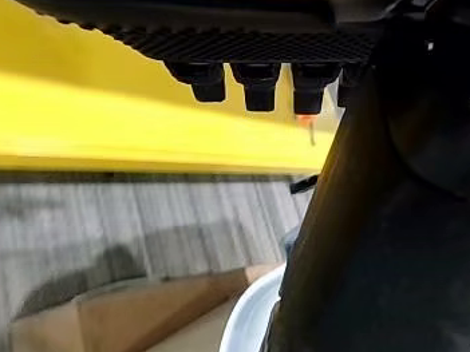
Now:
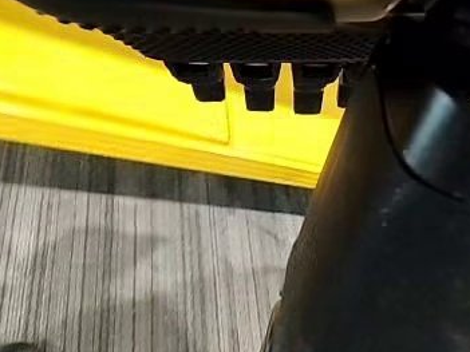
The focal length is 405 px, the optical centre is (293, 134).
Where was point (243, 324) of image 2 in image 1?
out of view
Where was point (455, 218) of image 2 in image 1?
on the gripper
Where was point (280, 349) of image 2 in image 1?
on the gripper
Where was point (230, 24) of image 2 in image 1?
on the gripper
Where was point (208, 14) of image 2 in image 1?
on the gripper
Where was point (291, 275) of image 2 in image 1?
on the gripper
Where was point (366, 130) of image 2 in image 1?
on the gripper
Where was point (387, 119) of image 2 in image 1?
on the gripper
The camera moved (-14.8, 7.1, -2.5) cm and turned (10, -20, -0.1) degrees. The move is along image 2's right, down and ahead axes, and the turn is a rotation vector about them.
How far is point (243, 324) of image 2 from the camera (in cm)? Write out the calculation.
Match in image 1: out of view, so can't triangulate
Estimated depth ≈ 56.1 cm
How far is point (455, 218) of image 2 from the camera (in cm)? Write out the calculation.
Match in image 1: it moves with the camera, so can't triangulate
Estimated depth ≈ 7.5 cm
